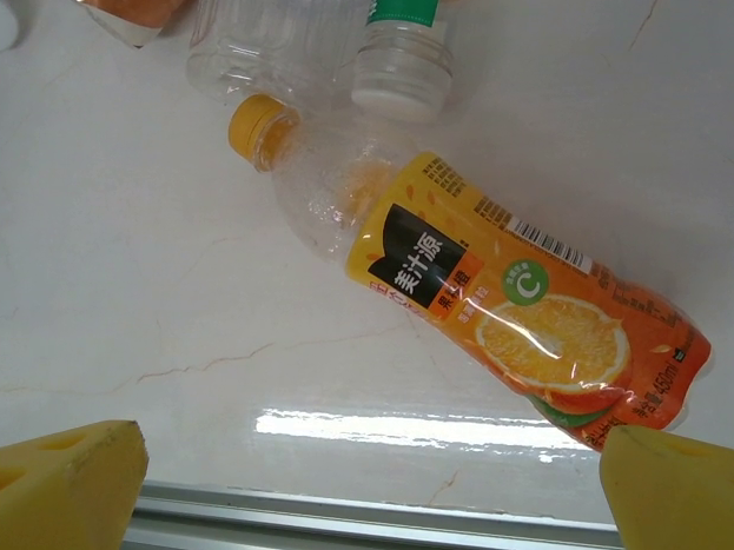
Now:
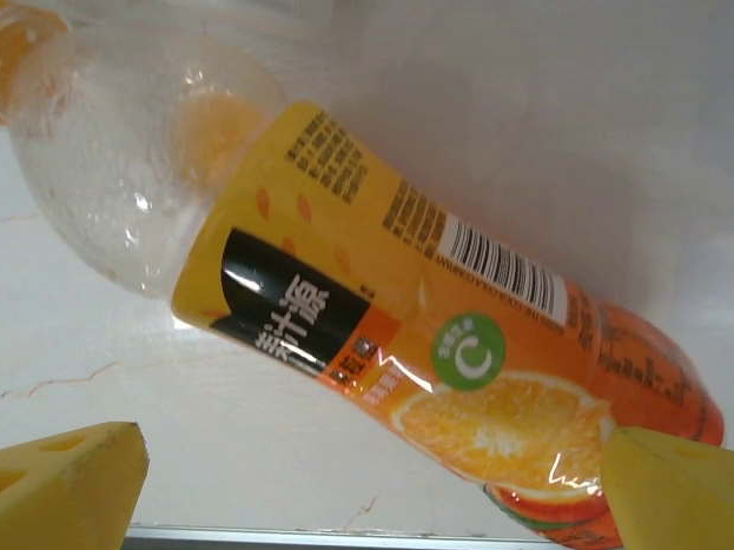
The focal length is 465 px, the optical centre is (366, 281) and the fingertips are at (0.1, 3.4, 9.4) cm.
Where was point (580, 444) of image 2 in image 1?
[601, 346]
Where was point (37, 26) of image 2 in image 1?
[292, 118]
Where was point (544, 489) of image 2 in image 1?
[579, 381]
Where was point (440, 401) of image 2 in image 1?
[507, 313]
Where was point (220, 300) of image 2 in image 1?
[379, 247]
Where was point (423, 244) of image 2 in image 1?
[498, 222]
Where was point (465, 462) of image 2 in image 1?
[525, 364]
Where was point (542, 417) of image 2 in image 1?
[574, 325]
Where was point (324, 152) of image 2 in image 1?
[442, 172]
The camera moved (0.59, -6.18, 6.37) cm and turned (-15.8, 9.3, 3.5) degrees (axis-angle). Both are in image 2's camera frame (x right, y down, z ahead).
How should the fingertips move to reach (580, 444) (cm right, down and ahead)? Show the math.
In image 1: (601, 346)
Lens distortion: small
With the camera's turn undone = (601, 346) rotated by (15.8, -9.3, -3.5) degrees = (513, 205)
Disparity in y = 205 − 444 = -239 px
Pixels from centre = 205 − 281 = -76 px
Depth = (focal length × move down − pixels from centre × move ahead) / disparity = (465 × (-6.18) − (-76) × 6.37) / (-239) = (-2873.7 − (-484.12)) / (-239) = -2389.58 / (-239) = 10.0 cm
Right of the camera = (x − centre x) × depth / focal length = (580 − 366) × 10.0 / 465 = 4.6 cm
Down from the camera = (y − centre y) × depth / focal length = (444 − 281) × 10.0 / 465 = 3.5 cm
From the fingertips = (right, down, depth) − fingertips = (4.6, 3.5, 10.0) − (0.1, 3.4, 9.4) = (4.5, 0.1, 0.6) cm
Is that point where the fingertips would close? maybe
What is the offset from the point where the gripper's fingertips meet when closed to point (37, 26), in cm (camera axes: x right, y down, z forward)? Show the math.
In image 1: (292, 118)
Lens distortion: small
With the camera's turn undone = (292, 118) rotated by (15.8, -9.3, -3.5) degrees = (176, -50)
Disparity in x = 176 − 37 = 139 px
Pixels from centre = 176 − 366 = -190 px
Depth = (focal length × move right − pixels from centre × move ahead) / disparity = (465 × 0.59 − (-190) × 6.37) / 139 = (274.35 − (-1210.3)) / 139 = 1484.65 / 139 = 10.7 cm
Right of the camera = (x − centre x) × depth / focal length = (37 − 366) × 10.7 / 465 = -7.6 cm
Down from the camera = (y − centre y) × depth / focal length = (26 − 281) × 10.7 / 465 = -5.9 cm
From the fingertips = (right, down, depth) − fingertips = (-7.6, -5.9, 10.7) − (0.1, 3.4, 9.4) = (-7.7, -9.3, 1.3) cm
Is that point where the fingertips would close? no
